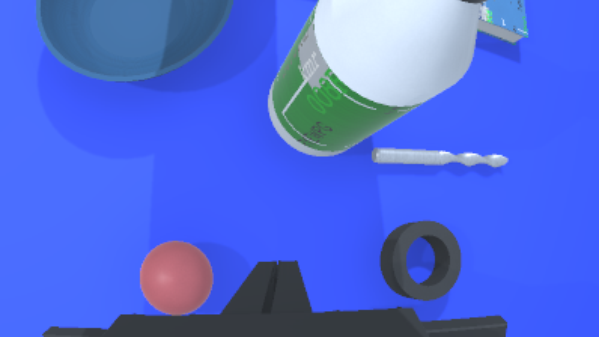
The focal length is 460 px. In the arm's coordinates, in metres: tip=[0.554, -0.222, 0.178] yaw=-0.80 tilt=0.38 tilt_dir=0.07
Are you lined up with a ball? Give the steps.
Ball: at (176, 277)
Spot straight below the gripper: (245, 268)
Offset right in the picture ≈ -0.040 m
Offset up in the picture ≈ -0.001 m
Picture right, in the arm's axes = (cos(yaw), sin(yaw)) = (cos(-0.80), sin(-0.80)) = (0.697, -0.717)
Picture up, in the arm's axes = (-sin(yaw), cos(yaw)) = (0.717, 0.697)
Move = offset right × picture right + offset up × picture up = -0.040 × (0.697, -0.717) + (-0.001) × (0.717, 0.697) = (-0.029, 0.028) m
New position = tip + move = (0.554, -0.222) + (-0.029, 0.028) = (0.525, -0.194) m
Distance to move = √((-0.029)² + 0.028²) = 0.040 m
Lined up (within 0.02 m)? 0.040 ≥ 0.02, so no
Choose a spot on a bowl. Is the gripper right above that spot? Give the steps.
Bowl: at (131, 15)
Spot straight below the gripper: (245, 268)
Offset right in the picture ≈ -0.072 m
Offset up in the picture ≈ 0.159 m
Picture right, in the arm's axes = (cos(yaw), sin(yaw)) = (cos(-0.80), sin(-0.80)) = (0.697, -0.717)
Picture up, in the arm's axes = (-sin(yaw), cos(yaw)) = (0.717, 0.697)
Move = offset right × picture right + offset up × picture up = -0.072 × (0.697, -0.717) + 0.159 × (0.717, 0.697) = (0.064, 0.162) m
New position = tip + move = (0.554, -0.222) + (0.064, 0.162) = (0.618, -0.060) m
Distance to move = √(0.064² + 0.162²) = 0.174 m
Lined up (within 0.02 m)? 0.174 ≥ 0.02, so no
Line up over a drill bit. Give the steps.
Drill bit: at (432, 157)
Spot straight below the gripper: (245, 268)
Offset right in the picture ≈ 0.123 m
Offset up in the picture ≈ 0.068 m
Picture right, in the arm's axes = (cos(yaw), sin(yaw)) = (cos(-0.80), sin(-0.80)) = (0.697, -0.717)
Picture up, in the arm's axes = (-sin(yaw), cos(yaw)) = (0.717, 0.697)
Move = offset right × picture right + offset up × picture up = 0.123 × (0.697, -0.717) + 0.068 × (0.717, 0.697) = (0.134, -0.041) m
New position = tip + move = (0.554, -0.222) + (0.134, -0.041) = (0.688, -0.263) m
Distance to move = √(0.134² + (-0.041)²) = 0.140 m
Lined up before moving (within 0.02 m)? 0.140 ≥ 0.02, so no
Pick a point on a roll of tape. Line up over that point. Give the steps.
Roll of tape: at (441, 267)
Spot straight below the gripper: (245, 268)
Offset right in the picture ≈ 0.126 m
Offset up in the picture ≈ -0.004 m
Picture right, in the arm's axes = (cos(yaw), sin(yaw)) = (cos(-0.80), sin(-0.80)) = (0.697, -0.717)
Picture up, in the arm's axes = (-sin(yaw), cos(yaw)) = (0.717, 0.697)
Move = offset right × picture right + offset up × picture up = 0.126 × (0.697, -0.717) + (-0.004) × (0.717, 0.697) = (0.085, -0.093) m
New position = tip + move = (0.554, -0.222) + (0.085, -0.093) = (0.639, -0.315) m
Distance to move = √(0.085² + (-0.093)²) = 0.126 m
Lined up before moving (within 0.02 m)? 0.126 ≥ 0.02, so no
